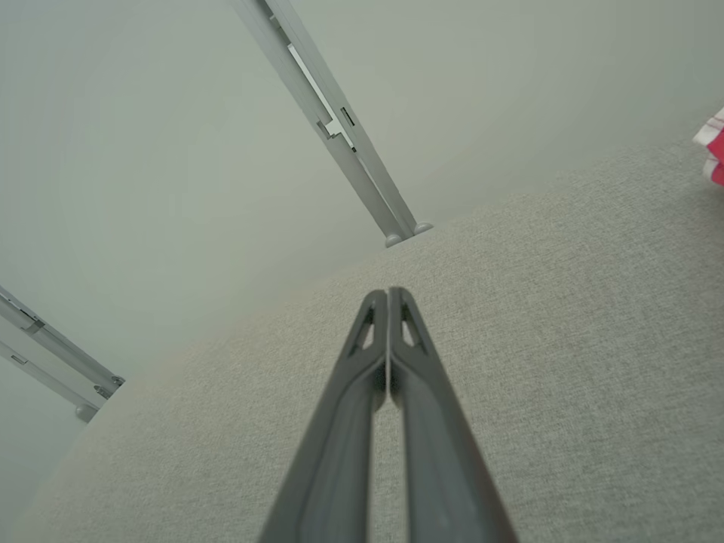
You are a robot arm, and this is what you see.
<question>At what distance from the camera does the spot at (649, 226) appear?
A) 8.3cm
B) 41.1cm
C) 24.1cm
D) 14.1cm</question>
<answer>C</answer>
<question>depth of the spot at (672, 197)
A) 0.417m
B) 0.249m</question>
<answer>B</answer>
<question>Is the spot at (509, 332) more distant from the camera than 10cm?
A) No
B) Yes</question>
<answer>B</answer>
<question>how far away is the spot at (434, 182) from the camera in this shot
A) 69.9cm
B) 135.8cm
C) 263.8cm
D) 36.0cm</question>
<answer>A</answer>
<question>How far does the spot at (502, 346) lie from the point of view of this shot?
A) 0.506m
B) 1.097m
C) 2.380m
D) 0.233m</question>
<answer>D</answer>
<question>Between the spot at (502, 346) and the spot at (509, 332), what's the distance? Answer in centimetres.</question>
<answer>1.2cm.</answer>
